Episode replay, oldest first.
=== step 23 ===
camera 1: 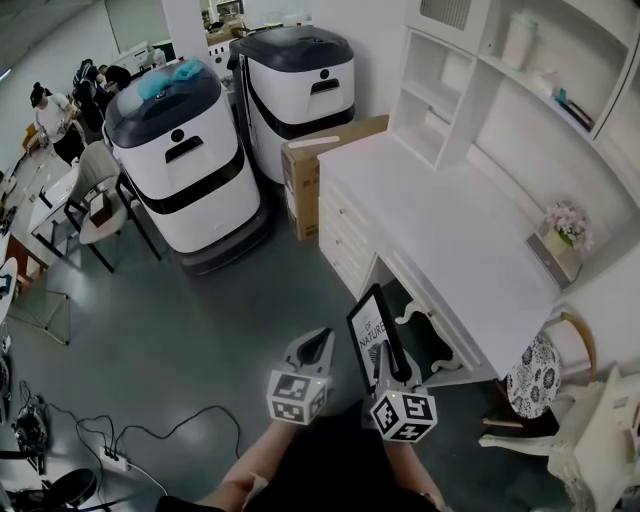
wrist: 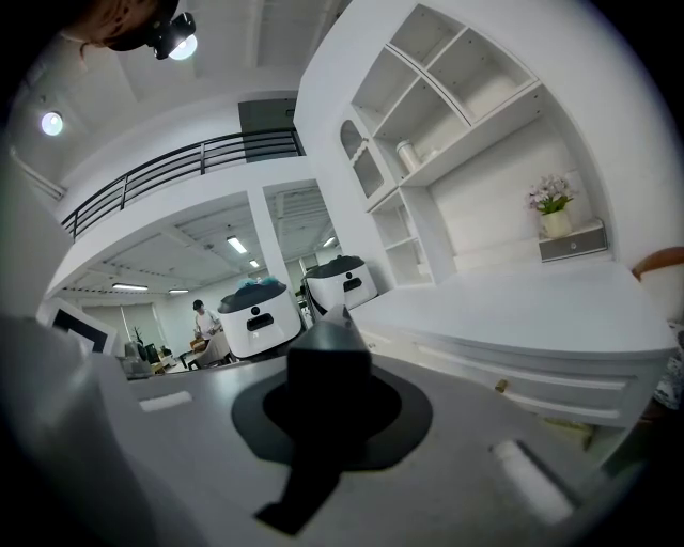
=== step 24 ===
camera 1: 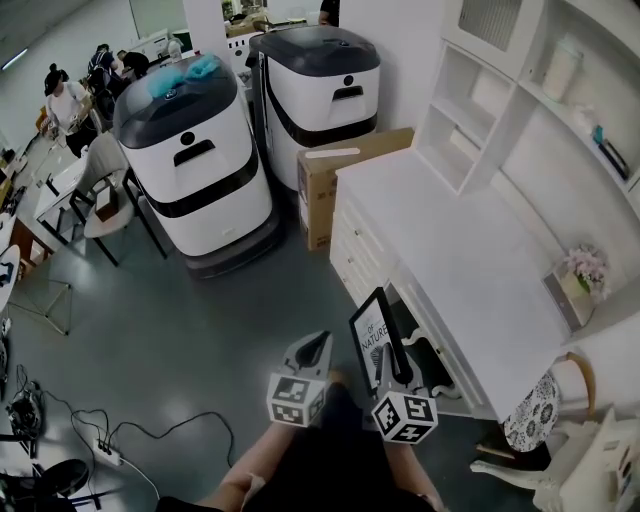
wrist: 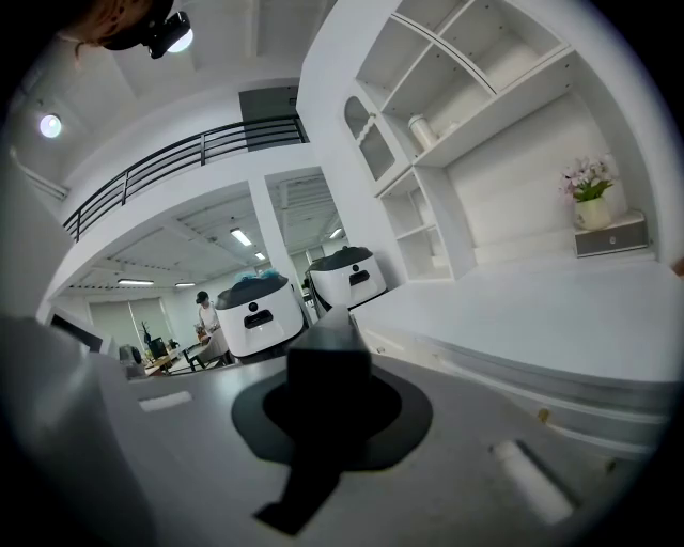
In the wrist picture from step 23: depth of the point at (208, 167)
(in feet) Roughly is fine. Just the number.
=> 6
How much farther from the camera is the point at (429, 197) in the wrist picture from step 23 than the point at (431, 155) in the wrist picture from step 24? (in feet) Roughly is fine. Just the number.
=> 1
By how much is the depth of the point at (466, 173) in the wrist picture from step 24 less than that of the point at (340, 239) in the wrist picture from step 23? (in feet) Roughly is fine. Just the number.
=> 5
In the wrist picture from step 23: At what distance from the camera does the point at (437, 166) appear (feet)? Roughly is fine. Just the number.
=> 2
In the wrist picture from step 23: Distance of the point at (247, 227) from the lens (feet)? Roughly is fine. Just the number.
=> 10
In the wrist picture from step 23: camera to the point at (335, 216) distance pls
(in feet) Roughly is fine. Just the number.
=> 7
